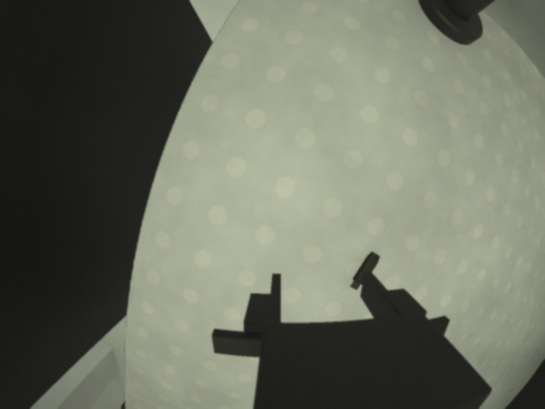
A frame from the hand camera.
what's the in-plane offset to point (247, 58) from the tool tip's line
Left 59 mm, then up 182 mm
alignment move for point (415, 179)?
Right 93 mm, then up 76 mm
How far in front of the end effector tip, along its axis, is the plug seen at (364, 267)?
34 mm
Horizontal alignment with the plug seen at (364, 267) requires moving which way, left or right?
Right
